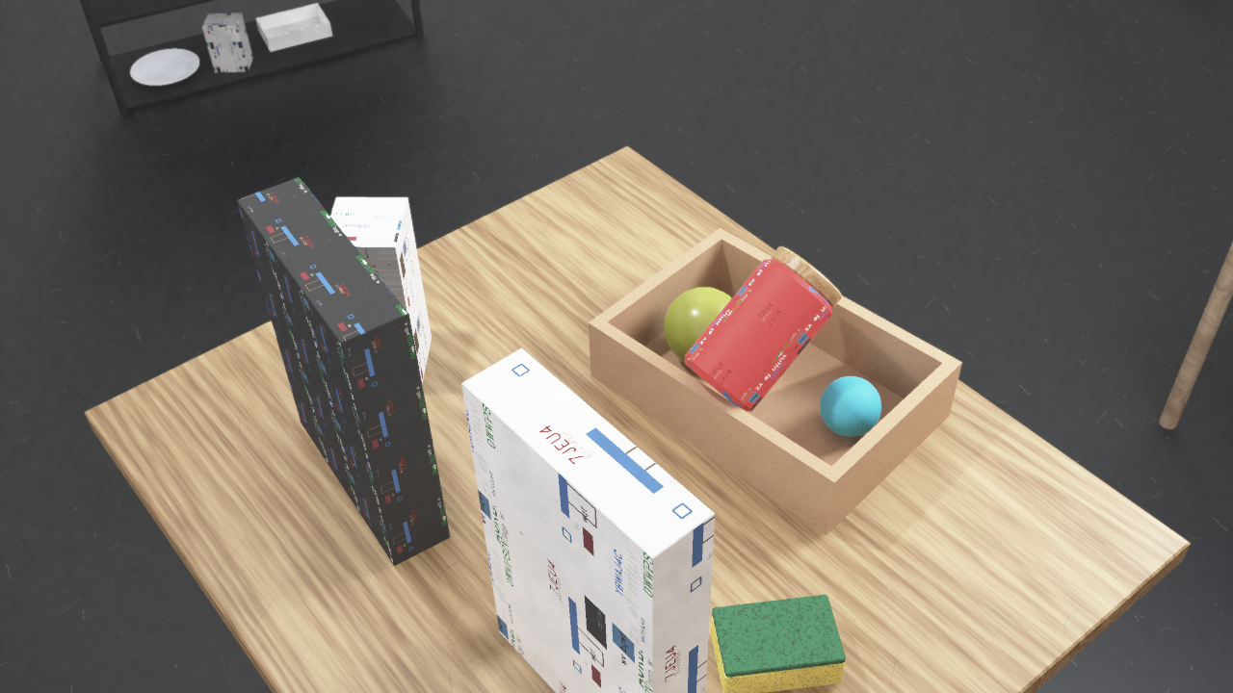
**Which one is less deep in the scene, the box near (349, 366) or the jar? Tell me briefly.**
The box, by the look of it.

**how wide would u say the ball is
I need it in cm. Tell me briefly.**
About 5.7 centimeters.

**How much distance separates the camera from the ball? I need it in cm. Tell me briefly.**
That's 119.4 centimeters.

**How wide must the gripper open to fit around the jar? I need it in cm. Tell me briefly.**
About 8.0 centimeters.

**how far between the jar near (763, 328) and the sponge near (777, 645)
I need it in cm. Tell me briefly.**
About 28.5 centimeters.

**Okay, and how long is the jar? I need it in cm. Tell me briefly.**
Around 14.1 centimeters, longest side.

